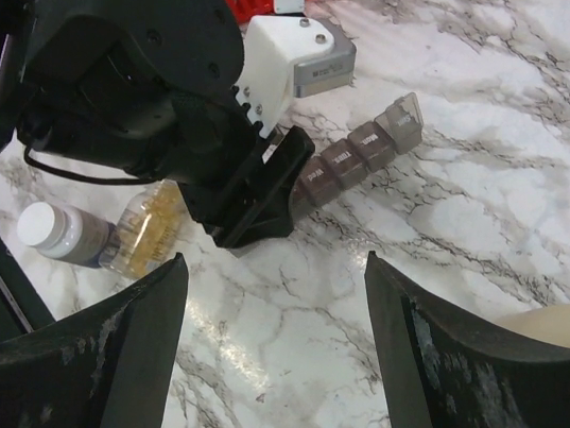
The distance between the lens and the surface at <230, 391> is 14 inches.
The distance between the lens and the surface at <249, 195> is 11 inches.
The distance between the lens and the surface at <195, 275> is 16 inches.
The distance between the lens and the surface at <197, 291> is 15 inches.
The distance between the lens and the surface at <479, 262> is 13 inches.
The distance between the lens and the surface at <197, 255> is 16 inches.
